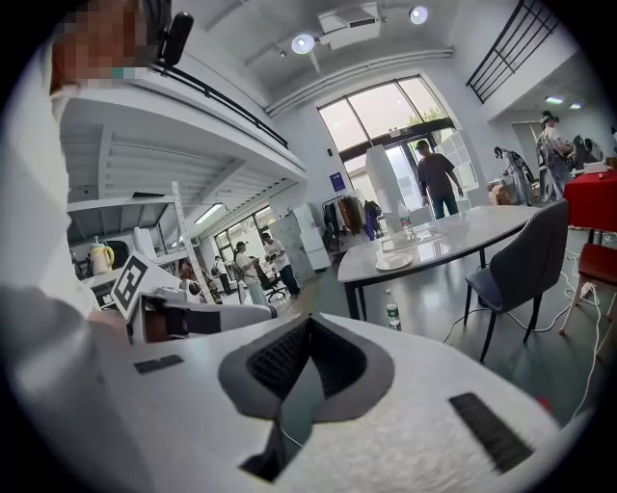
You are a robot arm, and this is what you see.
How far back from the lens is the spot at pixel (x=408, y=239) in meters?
0.78 m.
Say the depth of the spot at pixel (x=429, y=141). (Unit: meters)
2.76 m.
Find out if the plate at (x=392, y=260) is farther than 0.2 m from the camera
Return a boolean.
True
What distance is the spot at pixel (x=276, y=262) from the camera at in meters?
3.01 m.
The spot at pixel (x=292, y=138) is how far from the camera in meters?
3.76 m.
